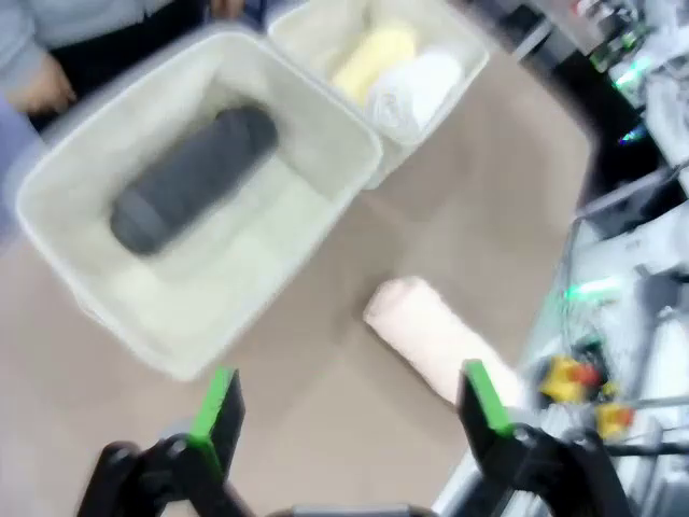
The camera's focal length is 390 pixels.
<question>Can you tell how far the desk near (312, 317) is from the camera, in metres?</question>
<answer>Close to 0.430m.</answer>
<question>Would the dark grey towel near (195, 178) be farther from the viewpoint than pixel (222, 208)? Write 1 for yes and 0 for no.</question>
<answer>0</answer>
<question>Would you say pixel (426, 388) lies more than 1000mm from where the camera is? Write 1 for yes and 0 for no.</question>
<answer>0</answer>
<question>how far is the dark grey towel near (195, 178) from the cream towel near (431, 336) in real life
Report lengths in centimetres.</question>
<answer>approx 29.2cm</answer>
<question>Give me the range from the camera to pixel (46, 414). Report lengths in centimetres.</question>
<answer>About 29.7cm.</answer>
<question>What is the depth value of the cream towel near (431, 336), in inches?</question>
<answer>That's 16.0in.</answer>
